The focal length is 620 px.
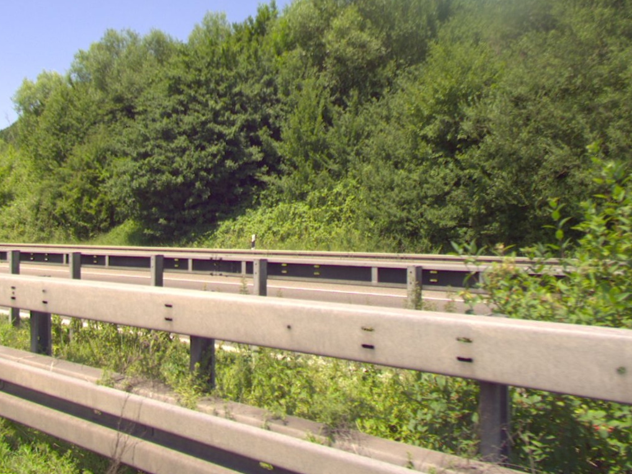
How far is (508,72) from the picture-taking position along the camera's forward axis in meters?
21.5

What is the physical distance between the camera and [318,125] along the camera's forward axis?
28.5 meters

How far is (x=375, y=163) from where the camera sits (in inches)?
1090

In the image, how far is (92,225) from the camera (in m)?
36.4

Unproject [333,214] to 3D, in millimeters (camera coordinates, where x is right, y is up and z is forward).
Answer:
(693, 942, 27955)

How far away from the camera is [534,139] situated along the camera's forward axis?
21999mm

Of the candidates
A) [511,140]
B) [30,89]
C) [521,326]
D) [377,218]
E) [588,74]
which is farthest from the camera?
[30,89]

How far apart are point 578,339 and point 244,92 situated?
24.0 meters

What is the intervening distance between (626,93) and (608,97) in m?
0.59

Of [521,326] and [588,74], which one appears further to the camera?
[588,74]

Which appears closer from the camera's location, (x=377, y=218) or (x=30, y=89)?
(x=377, y=218)

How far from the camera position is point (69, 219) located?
1440 inches

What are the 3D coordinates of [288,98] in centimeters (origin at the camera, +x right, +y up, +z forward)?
(-136, 653, 3014)

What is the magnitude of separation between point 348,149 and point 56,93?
1053 inches

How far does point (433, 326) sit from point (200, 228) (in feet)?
76.8

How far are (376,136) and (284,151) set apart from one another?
185 inches

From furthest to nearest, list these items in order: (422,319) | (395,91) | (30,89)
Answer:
(30,89) → (395,91) → (422,319)

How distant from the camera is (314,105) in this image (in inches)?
1141

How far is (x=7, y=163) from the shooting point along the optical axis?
51076 mm

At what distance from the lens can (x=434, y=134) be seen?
24404 millimetres

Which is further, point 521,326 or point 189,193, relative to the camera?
point 189,193

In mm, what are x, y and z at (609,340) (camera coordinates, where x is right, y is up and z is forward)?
(3787, -1313, 8962)

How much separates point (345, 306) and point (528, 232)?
1261 centimetres
